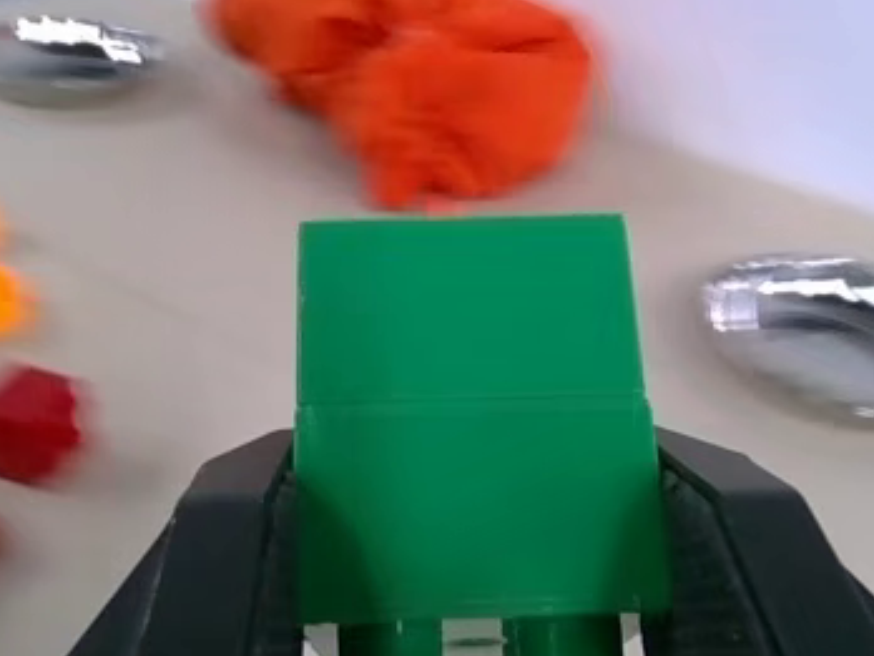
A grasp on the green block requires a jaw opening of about 3 cm.
